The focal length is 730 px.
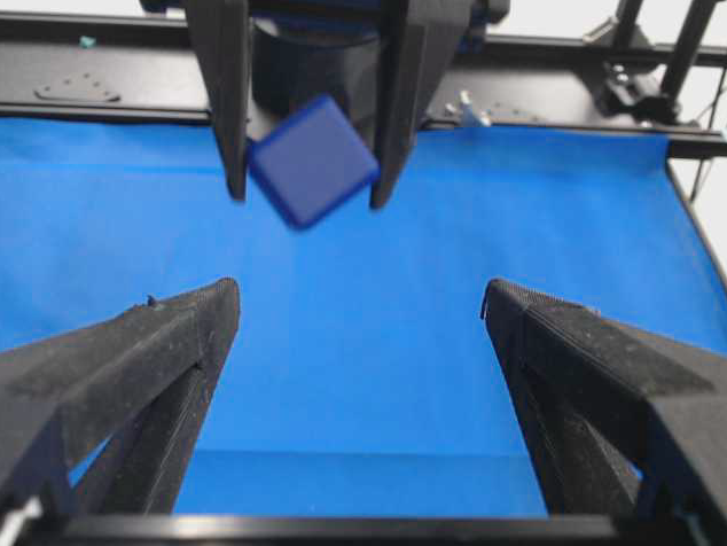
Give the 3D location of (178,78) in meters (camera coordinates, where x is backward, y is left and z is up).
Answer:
(-0.656, 0.168, 0.176)

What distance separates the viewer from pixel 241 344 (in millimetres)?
453

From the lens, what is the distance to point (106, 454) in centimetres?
12.9

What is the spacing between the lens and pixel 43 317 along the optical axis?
1.495ft

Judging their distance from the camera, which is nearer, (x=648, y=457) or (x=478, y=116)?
(x=648, y=457)

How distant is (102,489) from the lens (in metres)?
0.124

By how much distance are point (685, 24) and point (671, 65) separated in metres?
0.038

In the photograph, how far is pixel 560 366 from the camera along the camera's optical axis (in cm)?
12.0

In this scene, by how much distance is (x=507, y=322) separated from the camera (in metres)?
0.149

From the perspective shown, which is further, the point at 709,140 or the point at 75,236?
the point at 709,140

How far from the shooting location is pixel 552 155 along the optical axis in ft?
1.971

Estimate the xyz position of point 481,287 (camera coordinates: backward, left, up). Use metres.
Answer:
(-0.504, -0.081, -0.010)

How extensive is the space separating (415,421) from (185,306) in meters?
0.304

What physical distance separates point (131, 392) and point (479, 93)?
614 millimetres

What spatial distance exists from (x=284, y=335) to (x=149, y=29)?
1.291ft

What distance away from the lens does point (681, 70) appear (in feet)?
2.209

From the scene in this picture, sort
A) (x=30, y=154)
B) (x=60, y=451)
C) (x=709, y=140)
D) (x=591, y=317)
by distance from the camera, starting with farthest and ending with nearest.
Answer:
(x=709, y=140) > (x=30, y=154) > (x=591, y=317) > (x=60, y=451)

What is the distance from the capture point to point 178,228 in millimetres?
520

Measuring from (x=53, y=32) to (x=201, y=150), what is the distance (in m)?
0.245

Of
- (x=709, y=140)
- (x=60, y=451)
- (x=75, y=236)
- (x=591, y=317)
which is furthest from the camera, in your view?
(x=709, y=140)

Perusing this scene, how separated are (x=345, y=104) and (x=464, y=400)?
26.1 cm

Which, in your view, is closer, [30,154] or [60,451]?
[60,451]

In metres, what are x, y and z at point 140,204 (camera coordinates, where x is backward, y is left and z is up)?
(-0.535, 0.164, 0.050)
